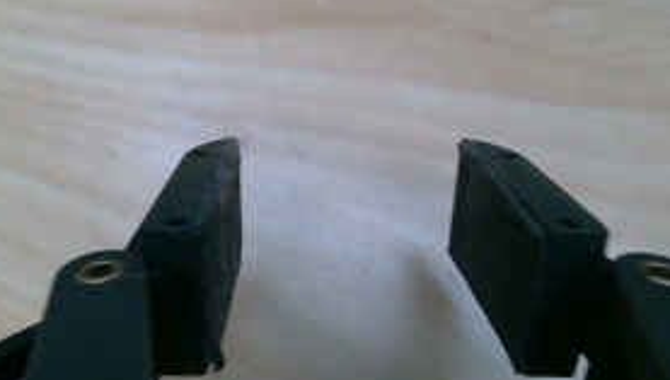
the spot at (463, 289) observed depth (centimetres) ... 12.1
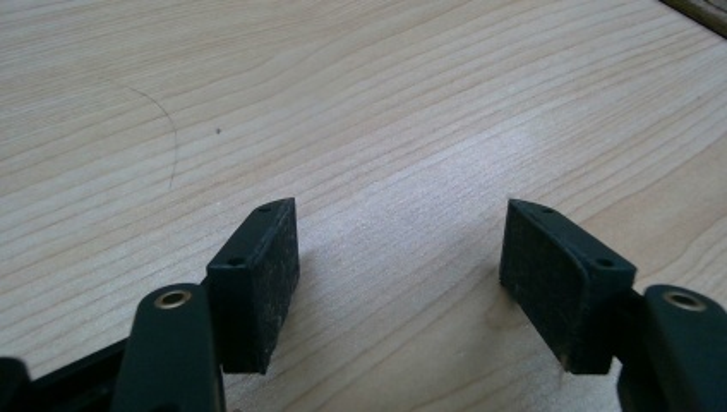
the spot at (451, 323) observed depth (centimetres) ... 12.7
